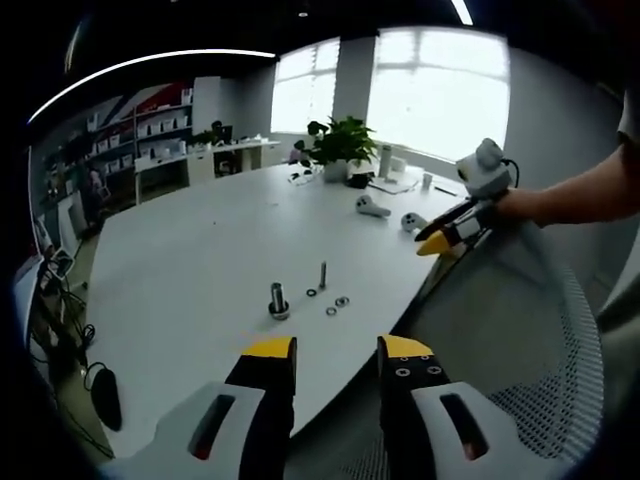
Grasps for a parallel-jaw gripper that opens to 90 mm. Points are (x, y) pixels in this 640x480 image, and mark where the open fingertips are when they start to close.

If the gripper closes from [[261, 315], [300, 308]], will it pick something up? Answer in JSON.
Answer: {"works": false, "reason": "misses"}

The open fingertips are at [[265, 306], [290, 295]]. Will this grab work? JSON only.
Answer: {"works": true}

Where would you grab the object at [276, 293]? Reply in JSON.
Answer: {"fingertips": [[259, 303], [296, 297]]}

